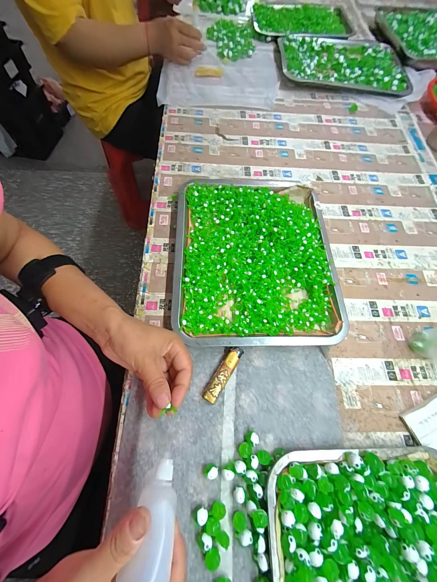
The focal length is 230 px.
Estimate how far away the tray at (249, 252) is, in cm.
38.9
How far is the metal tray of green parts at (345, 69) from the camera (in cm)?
64.6
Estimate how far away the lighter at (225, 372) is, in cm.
31.7
